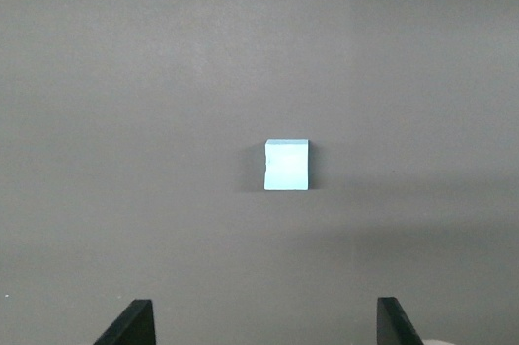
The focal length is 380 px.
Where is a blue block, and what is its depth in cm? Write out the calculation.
Position in the image: (286, 155)
Opposite edges: (286, 140), (286, 189)
Apparent span = 189 - 140 = 49 px
Actual span ≈ 6.5 cm
Depth = focal length * actual span / apparent span = 380 * 6.5 / 49 = 50.4 cm
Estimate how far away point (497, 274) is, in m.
0.591
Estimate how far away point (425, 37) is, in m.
0.520
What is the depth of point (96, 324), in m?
0.629
